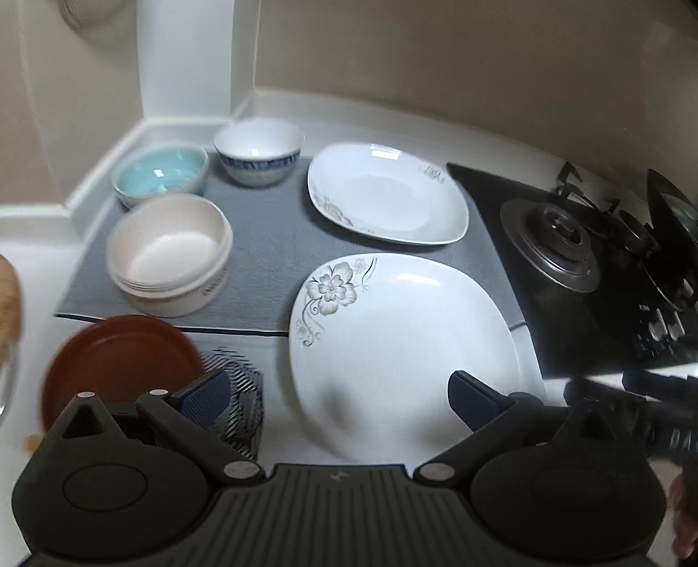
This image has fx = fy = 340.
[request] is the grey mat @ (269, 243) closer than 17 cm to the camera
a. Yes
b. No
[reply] b.
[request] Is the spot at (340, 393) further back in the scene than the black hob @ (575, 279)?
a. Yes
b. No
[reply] b.
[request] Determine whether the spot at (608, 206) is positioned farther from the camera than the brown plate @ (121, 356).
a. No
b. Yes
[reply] b.
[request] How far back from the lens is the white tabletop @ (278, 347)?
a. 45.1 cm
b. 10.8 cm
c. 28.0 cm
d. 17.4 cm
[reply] c.
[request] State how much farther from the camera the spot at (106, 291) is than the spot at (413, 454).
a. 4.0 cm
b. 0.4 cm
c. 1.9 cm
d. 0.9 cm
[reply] a.
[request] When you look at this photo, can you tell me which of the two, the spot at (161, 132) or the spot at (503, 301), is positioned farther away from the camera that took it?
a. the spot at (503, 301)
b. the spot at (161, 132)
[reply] b.
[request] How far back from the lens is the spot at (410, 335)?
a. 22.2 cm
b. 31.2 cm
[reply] b.
